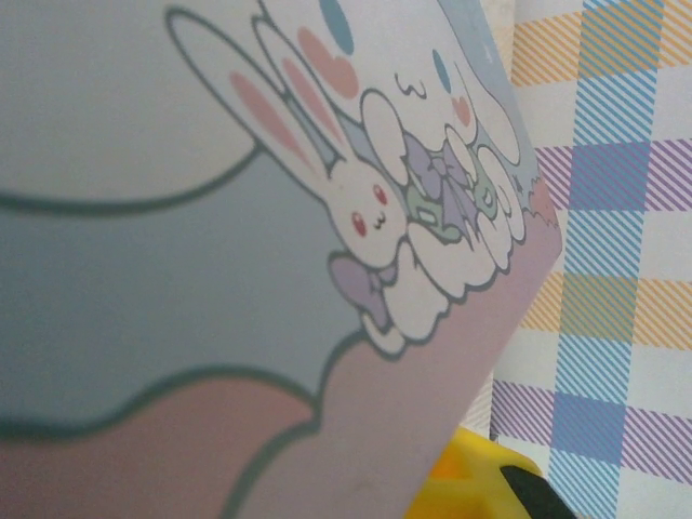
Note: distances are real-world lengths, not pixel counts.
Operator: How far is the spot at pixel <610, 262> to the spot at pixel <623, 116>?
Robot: 19.2cm.
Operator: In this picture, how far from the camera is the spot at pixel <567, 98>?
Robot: 58.0cm.
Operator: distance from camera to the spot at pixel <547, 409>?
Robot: 62.7cm.
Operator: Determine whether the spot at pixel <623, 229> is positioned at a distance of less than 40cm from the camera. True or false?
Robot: False.
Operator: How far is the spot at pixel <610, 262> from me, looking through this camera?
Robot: 57.0cm.
